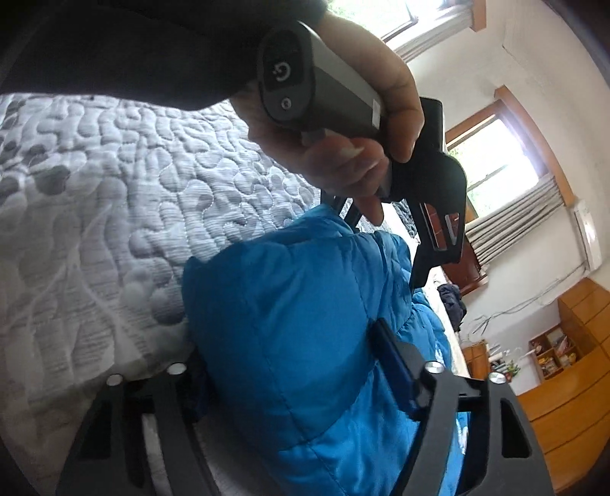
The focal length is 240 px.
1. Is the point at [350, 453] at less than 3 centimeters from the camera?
Nope
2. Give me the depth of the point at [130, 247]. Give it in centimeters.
9.3
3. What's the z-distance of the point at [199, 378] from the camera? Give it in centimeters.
7.3
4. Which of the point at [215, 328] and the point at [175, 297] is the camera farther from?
point at [175, 297]
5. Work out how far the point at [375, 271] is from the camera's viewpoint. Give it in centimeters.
12.5
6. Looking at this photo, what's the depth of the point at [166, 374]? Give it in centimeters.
6.6
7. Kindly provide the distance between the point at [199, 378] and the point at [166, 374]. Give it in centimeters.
1.3
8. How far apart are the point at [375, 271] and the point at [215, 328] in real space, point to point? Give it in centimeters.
8.8
